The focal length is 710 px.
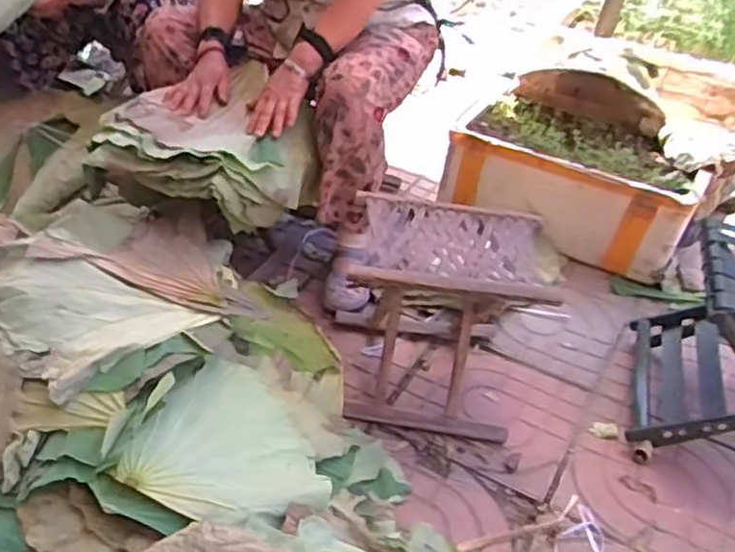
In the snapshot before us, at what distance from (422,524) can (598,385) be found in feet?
1.753

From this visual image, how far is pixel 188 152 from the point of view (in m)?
1.201

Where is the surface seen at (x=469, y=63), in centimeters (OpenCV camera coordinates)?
(32.7, -69.8, 253.3)

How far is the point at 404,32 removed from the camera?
4.824 feet

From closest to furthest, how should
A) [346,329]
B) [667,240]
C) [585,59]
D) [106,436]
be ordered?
[106,436] → [346,329] → [667,240] → [585,59]

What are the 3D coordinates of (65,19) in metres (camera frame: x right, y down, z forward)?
(-0.751, -0.626, 1.760)

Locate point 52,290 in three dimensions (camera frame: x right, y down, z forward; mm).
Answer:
(-464, 23, 1000)

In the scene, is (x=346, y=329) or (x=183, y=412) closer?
(x=183, y=412)

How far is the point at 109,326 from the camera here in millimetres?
992

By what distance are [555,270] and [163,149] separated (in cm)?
88.9

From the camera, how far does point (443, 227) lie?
118.4 centimetres

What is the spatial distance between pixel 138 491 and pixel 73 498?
0.099m

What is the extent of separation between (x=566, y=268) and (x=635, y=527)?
668 millimetres

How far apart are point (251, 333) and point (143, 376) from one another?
0.272 metres

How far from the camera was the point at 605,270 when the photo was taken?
5.370 ft

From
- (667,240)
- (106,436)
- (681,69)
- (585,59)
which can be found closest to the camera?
(106,436)

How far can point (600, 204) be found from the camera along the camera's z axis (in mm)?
1608

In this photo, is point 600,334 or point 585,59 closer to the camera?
point 600,334

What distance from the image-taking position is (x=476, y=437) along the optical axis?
1.202m

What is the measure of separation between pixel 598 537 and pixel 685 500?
0.648 ft

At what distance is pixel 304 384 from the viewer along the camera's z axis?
1162 millimetres

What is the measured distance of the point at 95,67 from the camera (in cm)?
214.3

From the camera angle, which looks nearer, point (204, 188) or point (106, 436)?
point (106, 436)
